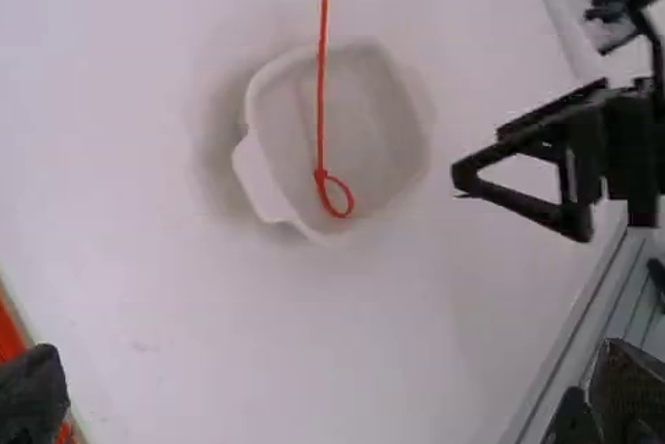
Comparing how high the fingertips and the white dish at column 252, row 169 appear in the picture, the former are lower.
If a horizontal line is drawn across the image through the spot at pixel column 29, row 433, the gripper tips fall above it.
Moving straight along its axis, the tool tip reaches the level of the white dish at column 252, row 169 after 0.249 m.
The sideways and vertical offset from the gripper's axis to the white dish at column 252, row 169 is 0.049 m to the left and 0.080 m down.
